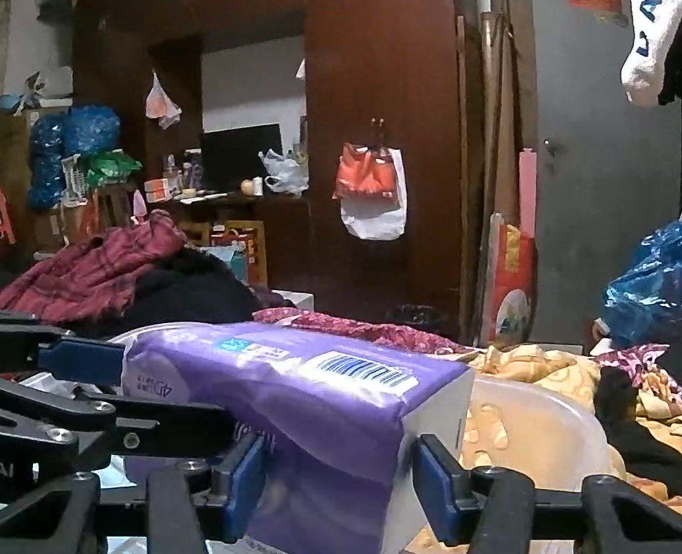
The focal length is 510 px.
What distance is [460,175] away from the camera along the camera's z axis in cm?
225.1

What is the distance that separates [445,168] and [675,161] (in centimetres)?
117.5

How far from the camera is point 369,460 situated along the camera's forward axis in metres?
0.117

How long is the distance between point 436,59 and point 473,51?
271mm

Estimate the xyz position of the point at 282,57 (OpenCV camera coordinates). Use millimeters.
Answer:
(-352, -1340, 2910)

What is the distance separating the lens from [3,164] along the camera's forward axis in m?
3.025

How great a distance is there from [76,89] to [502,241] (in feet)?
9.909

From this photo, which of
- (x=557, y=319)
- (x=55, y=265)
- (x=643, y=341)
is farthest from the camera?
(x=557, y=319)

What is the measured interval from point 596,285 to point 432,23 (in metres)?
1.488

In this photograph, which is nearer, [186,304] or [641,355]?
[641,355]

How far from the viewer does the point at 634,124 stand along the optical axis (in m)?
2.123

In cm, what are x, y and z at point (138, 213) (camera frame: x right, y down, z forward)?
(-122.5, -40.3, 294.3)

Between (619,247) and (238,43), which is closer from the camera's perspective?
(619,247)

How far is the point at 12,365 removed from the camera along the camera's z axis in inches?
7.06

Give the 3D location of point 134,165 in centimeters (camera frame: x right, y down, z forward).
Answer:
(-125.8, -69.9, 292.4)

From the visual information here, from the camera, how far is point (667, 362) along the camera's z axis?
0.928 m

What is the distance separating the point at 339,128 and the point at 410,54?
50.5 centimetres

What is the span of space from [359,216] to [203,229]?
0.945m

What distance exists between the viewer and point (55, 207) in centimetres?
284.9

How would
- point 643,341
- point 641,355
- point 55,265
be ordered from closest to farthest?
1. point 641,355
2. point 643,341
3. point 55,265

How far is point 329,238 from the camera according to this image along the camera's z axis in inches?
101.66

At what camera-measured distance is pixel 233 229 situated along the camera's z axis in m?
2.757

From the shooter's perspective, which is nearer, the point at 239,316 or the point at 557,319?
the point at 239,316
